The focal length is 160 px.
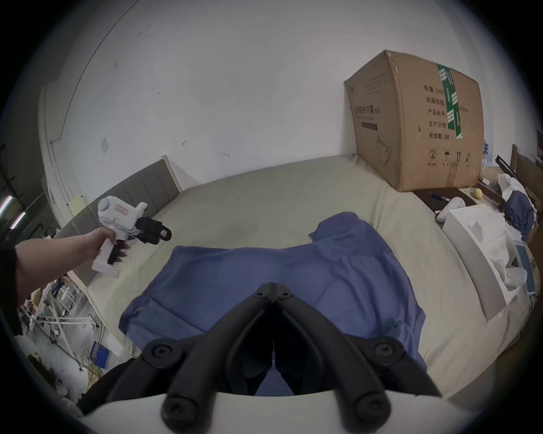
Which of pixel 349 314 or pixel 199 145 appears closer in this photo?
pixel 349 314

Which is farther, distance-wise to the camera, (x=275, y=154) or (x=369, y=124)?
(x=275, y=154)

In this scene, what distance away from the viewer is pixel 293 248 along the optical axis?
0.371 meters

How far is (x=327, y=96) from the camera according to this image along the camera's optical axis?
2.591 feet

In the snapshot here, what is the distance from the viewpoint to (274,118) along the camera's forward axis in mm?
938

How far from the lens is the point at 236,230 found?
0.516 metres

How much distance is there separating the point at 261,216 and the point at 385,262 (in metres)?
0.403

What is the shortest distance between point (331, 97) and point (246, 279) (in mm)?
1090

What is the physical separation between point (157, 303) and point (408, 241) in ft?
2.069

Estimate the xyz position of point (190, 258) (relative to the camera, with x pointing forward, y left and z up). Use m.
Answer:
(0.445, 0.248, -0.127)

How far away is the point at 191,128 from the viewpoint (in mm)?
1048

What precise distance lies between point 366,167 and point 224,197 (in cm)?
74.9

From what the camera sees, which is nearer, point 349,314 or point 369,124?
point 349,314

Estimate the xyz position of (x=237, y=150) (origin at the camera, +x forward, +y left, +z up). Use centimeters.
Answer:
(110.7, 24.8, 49.2)

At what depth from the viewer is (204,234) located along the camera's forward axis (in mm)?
554

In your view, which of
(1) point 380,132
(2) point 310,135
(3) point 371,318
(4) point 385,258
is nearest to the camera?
(3) point 371,318

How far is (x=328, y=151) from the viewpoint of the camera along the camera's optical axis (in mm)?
997

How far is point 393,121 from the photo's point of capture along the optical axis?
1.223ft

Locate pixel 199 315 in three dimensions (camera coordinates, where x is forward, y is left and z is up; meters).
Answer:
(0.266, 0.146, -0.199)

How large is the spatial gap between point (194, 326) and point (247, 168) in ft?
3.613

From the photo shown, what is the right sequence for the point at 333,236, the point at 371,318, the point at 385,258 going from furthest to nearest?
the point at 333,236 → the point at 385,258 → the point at 371,318

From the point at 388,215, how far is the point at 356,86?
696 mm

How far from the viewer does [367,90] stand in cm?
47.3
